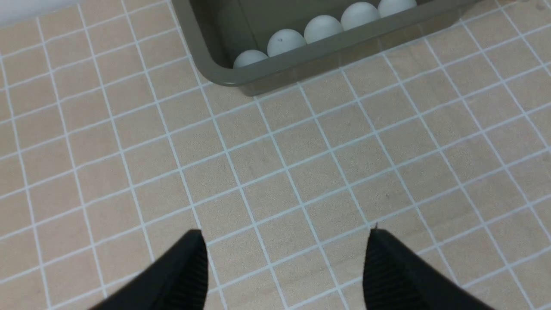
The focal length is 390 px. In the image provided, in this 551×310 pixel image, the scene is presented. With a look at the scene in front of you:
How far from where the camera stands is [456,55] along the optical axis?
16.01 inches

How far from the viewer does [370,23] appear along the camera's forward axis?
316mm

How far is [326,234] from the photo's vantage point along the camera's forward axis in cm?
35.0

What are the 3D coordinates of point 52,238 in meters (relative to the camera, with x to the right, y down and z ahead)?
(-0.205, 0.071, 0.356)

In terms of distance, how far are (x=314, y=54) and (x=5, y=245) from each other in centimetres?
32.5

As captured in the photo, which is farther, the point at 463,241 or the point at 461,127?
the point at 461,127

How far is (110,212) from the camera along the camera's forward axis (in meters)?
0.363

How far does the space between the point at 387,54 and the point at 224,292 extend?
286 millimetres

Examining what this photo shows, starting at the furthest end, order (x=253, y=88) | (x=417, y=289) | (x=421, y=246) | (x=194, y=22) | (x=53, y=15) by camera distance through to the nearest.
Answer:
(x=53, y=15), (x=253, y=88), (x=421, y=246), (x=194, y=22), (x=417, y=289)

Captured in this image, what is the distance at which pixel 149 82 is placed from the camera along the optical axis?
408 mm

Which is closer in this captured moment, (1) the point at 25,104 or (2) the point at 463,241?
(2) the point at 463,241

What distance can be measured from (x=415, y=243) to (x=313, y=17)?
0.258 metres

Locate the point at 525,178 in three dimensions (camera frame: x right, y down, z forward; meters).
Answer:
(0.230, 0.016, 0.362)

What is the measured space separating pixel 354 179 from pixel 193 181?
0.154m

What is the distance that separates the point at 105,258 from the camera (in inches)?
13.74

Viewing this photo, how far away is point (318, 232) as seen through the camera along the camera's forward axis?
0.351 m

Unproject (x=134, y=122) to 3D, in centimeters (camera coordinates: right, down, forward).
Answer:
(-14.5, -3.9, 39.3)

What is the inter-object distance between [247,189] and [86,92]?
200mm

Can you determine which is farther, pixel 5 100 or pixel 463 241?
pixel 5 100

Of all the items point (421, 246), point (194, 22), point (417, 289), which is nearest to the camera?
point (417, 289)

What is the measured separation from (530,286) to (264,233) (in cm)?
23.2

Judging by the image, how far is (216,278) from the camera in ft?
1.116

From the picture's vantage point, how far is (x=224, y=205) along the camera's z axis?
362 millimetres
